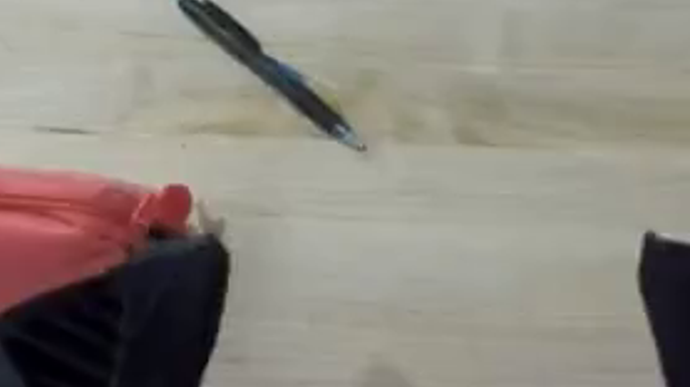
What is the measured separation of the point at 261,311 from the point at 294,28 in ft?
0.552

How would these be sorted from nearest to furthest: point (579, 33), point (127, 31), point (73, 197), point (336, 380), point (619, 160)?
point (73, 197)
point (336, 380)
point (619, 160)
point (579, 33)
point (127, 31)

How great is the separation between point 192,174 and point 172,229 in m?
0.063

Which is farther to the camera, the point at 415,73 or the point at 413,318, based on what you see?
the point at 415,73

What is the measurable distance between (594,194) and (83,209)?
9.65 inches

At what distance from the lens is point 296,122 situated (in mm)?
495

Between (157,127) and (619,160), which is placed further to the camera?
(157,127)

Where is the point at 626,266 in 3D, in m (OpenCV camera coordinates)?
(0.139, 0.036, 0.437)

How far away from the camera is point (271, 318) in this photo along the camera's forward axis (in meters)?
0.449

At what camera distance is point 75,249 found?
0.401 metres

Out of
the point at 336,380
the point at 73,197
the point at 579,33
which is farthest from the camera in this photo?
the point at 579,33

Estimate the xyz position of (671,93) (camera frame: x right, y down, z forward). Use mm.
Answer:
(176, -54, 475)

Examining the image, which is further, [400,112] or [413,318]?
[400,112]

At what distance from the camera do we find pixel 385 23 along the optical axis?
20.31 inches

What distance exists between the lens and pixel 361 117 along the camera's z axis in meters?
0.492

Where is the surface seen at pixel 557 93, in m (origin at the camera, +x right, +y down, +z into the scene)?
(0.115, -0.055, 0.483)

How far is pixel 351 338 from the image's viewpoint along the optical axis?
1.443 ft

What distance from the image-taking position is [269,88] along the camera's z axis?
50.7 cm

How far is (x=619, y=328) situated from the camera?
425mm

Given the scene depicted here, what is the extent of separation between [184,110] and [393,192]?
0.413 feet

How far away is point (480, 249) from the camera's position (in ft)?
1.479

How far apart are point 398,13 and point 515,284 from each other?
0.175 metres

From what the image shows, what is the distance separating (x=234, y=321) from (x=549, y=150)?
7.20 inches
